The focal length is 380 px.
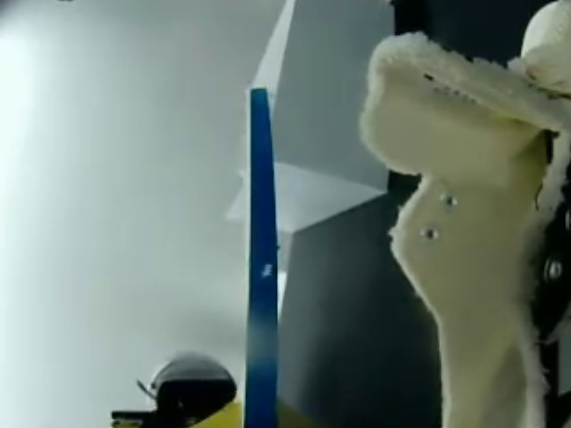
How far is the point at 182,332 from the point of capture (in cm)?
146.6

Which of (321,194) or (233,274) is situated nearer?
(321,194)

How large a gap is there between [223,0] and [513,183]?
1.98m

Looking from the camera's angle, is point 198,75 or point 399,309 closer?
point 399,309

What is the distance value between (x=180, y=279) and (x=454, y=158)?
1468 mm

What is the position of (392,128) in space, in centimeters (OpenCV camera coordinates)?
(4.6, -3.8, 15.5)

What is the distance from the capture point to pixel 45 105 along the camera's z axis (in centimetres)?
145.8

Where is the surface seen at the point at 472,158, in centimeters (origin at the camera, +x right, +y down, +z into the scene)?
(8.2, -2.7, 15.0)

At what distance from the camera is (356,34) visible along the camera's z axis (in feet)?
1.44

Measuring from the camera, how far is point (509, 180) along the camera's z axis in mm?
146

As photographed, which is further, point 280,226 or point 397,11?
point 280,226

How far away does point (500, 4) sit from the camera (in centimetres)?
24.8

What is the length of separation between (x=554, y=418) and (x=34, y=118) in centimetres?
191.7

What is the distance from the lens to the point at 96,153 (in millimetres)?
1489

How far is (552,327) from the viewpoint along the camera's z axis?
97 mm

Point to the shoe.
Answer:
(525, 224)

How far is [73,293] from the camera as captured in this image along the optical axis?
137.7cm

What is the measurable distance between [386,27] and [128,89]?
1426 millimetres
